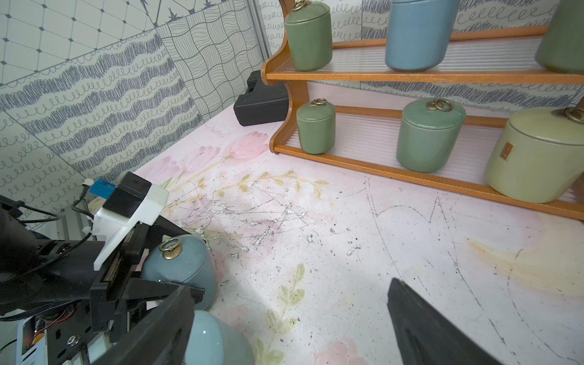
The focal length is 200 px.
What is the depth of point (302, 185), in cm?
40.3
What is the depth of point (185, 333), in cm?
9.0
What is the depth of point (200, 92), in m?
0.679
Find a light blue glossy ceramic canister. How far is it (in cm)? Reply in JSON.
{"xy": [420, 26], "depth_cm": 24.1}
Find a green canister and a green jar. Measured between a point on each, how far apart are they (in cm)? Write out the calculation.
Green canister: at (307, 22), depth ≈ 31.2 cm
Green jar: at (432, 118), depth ≈ 28.8 cm
Difference across the image ≈ 22.6 cm
Depth difference = 31.2 - 28.8 = 2.4 cm
Straight-line distance = √(difference across the image² + depth difference²) = √(22.6² + 2.4²) = 22.7 cm
